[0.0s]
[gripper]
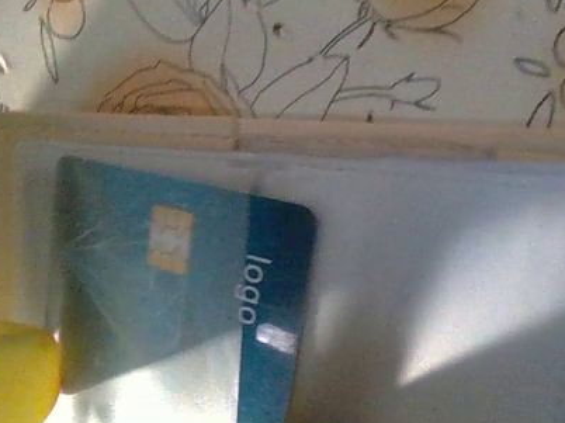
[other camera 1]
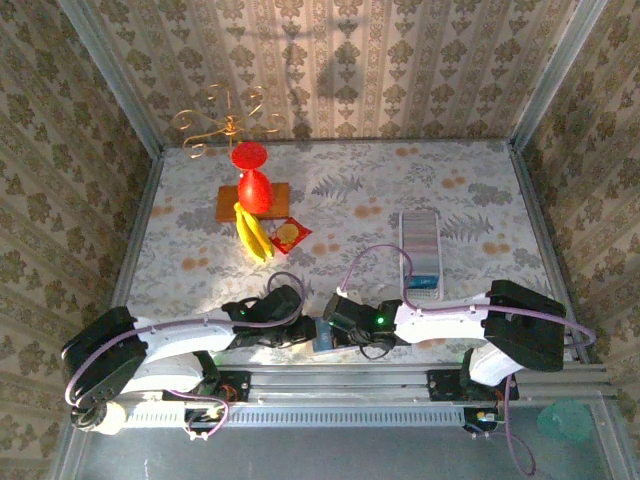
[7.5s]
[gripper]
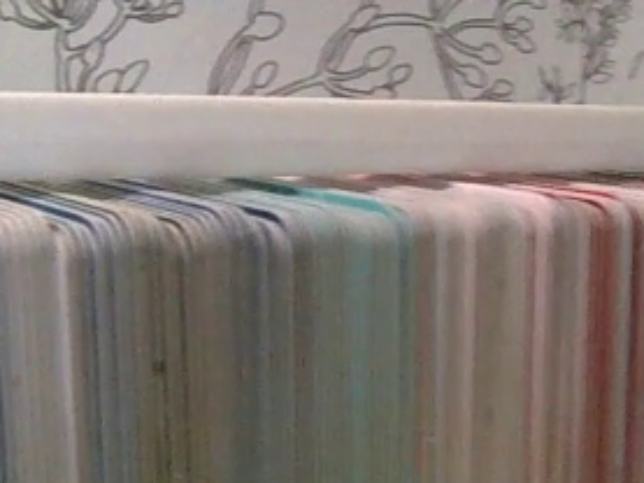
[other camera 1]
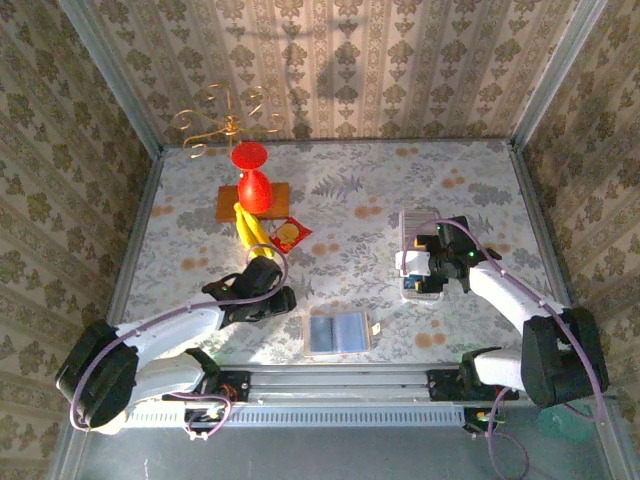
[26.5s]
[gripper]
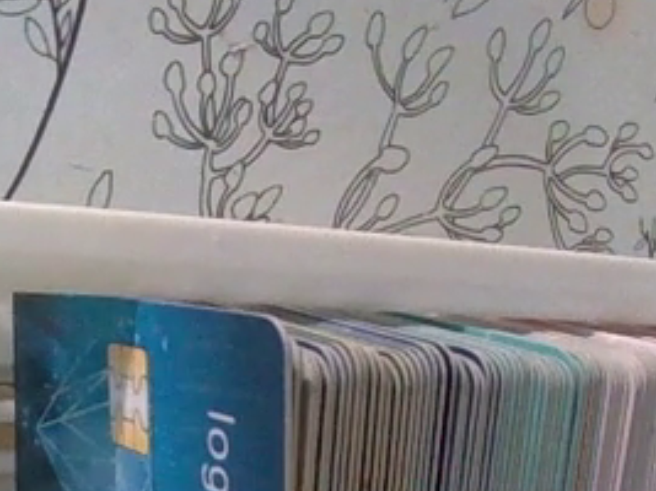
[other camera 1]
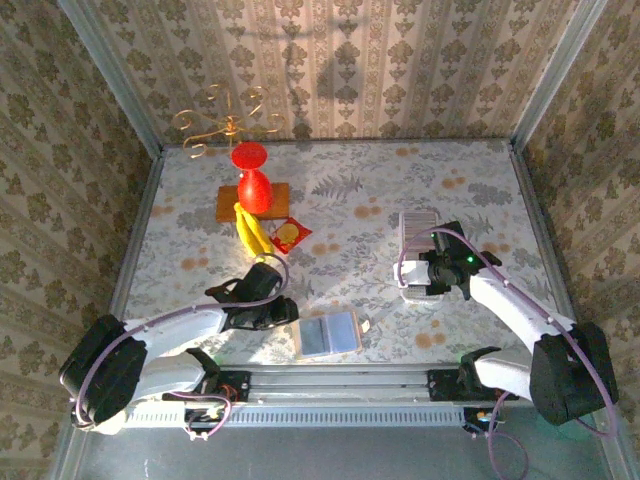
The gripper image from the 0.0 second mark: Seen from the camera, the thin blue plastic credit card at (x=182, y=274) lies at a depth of 101 mm.
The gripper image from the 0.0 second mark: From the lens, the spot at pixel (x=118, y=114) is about 110 mm away.
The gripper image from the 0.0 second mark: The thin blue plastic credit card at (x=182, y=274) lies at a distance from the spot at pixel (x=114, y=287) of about 16 mm.
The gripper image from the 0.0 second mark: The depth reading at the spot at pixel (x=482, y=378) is 83 mm.
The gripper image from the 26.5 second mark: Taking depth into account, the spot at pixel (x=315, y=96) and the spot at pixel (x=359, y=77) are 8 mm apart.
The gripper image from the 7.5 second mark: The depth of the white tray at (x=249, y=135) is 97 mm.
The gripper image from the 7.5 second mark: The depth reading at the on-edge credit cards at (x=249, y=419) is 86 mm.
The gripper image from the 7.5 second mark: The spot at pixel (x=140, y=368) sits 80 mm from the camera.
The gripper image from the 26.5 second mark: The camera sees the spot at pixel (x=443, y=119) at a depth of 160 mm.
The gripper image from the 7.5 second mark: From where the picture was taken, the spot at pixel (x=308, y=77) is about 145 mm away.
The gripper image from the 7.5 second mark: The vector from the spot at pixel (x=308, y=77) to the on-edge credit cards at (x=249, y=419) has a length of 73 mm.
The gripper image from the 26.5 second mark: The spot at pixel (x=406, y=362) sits 94 mm from the camera.
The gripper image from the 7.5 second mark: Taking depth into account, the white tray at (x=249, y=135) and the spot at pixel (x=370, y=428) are 33 mm apart.
